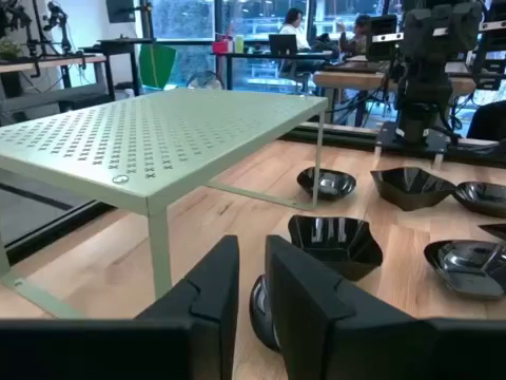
so is the small black plate located at (481, 270) left of the tool tip or what
(yes/no)
No.
Vertically, in the tool's frame, how far is it from the tool tip's line to the small black plate located at (481, 270) in inches? Positive means down.
4.9
